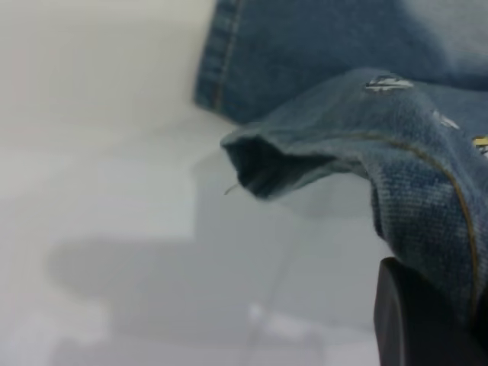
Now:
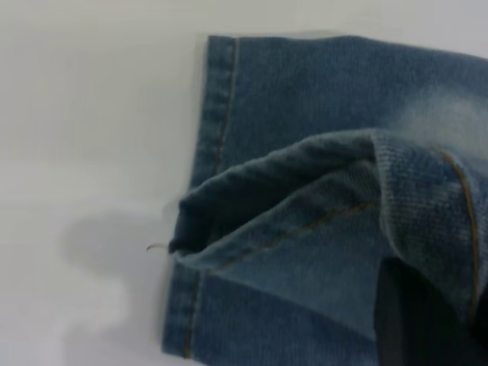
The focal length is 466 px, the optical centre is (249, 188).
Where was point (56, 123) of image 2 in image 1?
out of view
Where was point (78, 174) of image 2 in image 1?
out of view
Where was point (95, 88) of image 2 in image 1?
out of view
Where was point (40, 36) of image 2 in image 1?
out of view
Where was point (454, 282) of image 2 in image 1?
on the gripper
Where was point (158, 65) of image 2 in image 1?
out of view
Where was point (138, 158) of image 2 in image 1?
out of view
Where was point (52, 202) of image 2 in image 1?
out of view
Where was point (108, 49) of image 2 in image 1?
out of view
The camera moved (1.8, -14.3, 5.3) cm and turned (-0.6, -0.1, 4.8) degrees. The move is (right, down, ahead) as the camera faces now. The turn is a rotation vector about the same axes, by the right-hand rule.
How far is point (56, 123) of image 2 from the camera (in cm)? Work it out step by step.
Same point in image 1: out of view, so can't triangulate
Estimated depth ≈ 27.2 cm
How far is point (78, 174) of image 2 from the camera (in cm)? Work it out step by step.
Same point in image 1: out of view, so can't triangulate
Estimated depth ≈ 26.9 cm
